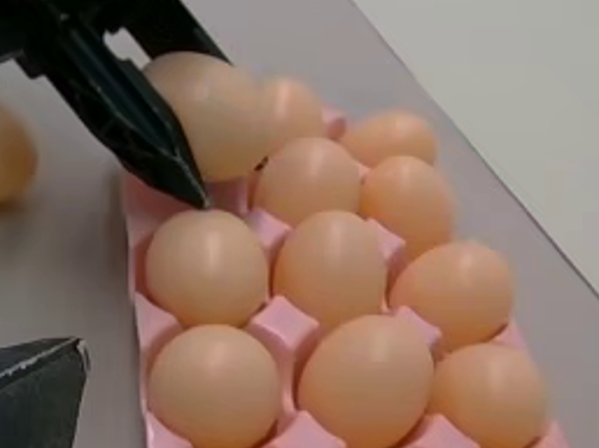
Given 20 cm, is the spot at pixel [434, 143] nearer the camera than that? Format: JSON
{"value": false}

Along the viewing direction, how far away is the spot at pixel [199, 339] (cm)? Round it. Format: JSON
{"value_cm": 26}

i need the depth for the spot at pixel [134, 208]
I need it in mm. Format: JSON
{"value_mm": 320}

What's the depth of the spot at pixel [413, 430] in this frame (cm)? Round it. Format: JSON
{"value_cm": 28}

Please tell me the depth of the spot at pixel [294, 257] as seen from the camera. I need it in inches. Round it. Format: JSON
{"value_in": 12}

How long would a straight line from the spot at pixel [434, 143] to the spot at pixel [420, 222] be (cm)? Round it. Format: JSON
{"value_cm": 6}

